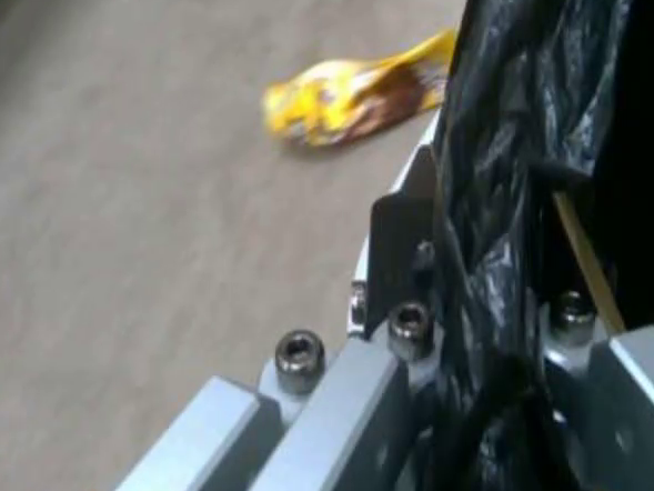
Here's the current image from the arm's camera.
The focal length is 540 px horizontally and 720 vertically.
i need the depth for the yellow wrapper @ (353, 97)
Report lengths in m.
0.480 m.

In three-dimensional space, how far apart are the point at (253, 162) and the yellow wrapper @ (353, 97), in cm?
10.3 cm.

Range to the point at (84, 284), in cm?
49.6 cm.

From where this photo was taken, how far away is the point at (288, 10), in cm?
55.8 cm.

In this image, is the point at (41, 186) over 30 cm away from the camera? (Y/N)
Y.

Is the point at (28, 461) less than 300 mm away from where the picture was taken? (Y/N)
N.

